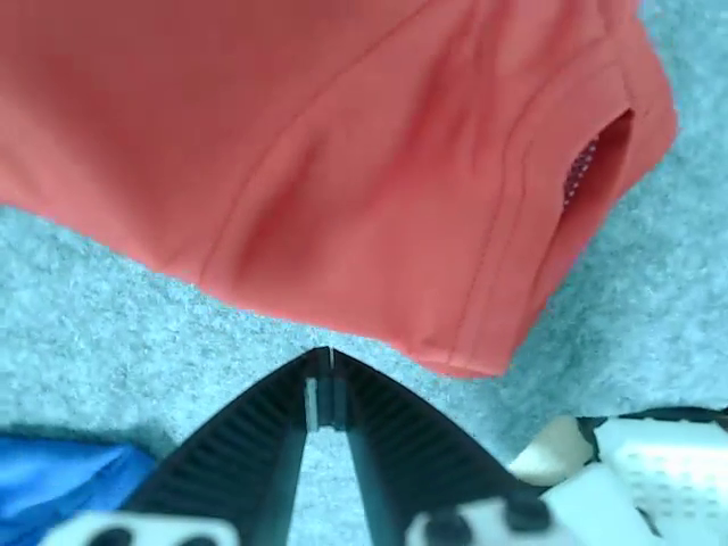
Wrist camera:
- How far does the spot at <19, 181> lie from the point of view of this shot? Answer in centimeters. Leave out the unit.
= 14.7
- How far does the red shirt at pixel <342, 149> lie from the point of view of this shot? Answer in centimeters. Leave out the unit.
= 15.4
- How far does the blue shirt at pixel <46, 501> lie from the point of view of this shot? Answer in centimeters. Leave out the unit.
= 19.4
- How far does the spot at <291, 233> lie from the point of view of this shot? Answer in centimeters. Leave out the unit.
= 16.2
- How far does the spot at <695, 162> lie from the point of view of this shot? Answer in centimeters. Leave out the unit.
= 16.3
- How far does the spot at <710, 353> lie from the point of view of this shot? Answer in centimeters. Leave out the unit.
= 19.6
